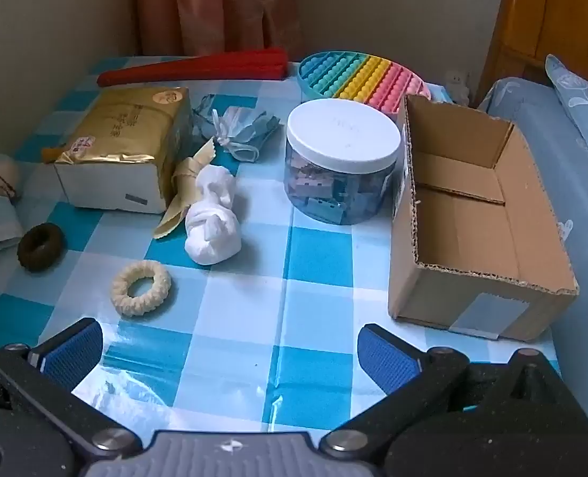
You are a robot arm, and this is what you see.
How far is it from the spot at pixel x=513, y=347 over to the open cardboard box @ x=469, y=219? 13.6 centimeters
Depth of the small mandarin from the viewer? can't see any small mandarin
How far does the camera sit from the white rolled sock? 28.3 centimeters
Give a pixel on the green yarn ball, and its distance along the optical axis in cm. no green yarn ball in this image
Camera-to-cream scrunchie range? 28.4 centimeters
